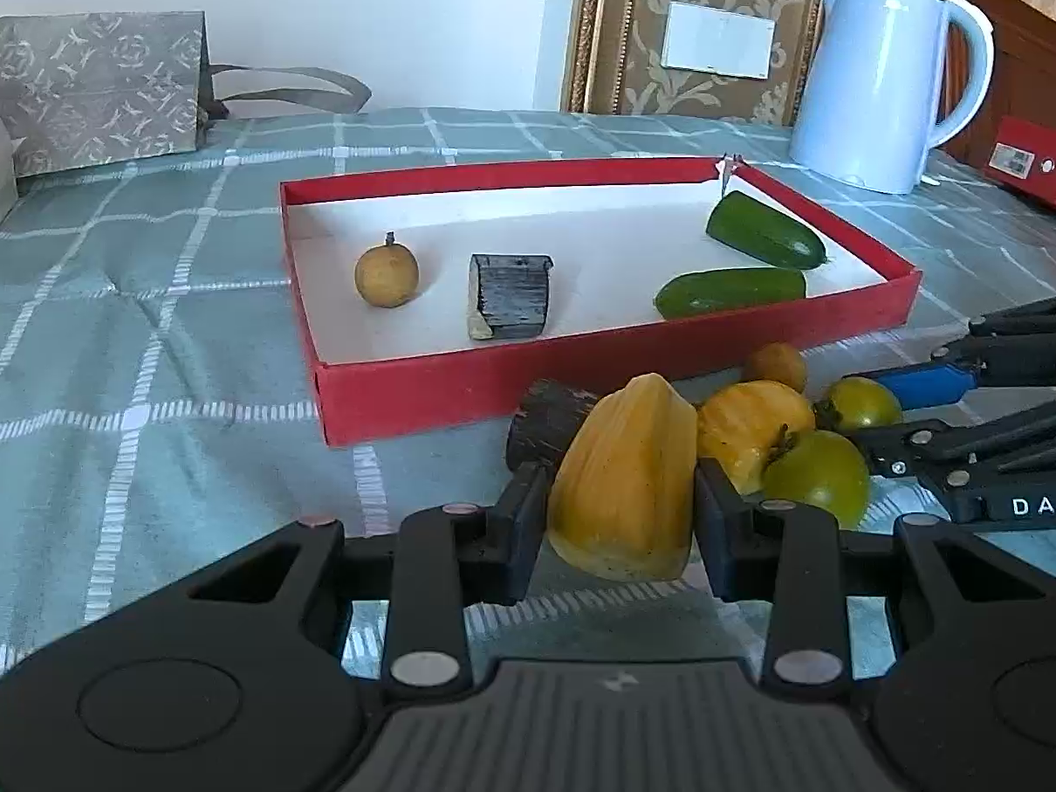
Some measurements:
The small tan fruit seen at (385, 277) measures 0.031 m across.
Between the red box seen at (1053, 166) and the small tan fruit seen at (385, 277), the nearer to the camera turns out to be the small tan fruit.
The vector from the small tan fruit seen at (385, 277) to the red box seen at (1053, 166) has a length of 0.826 m.
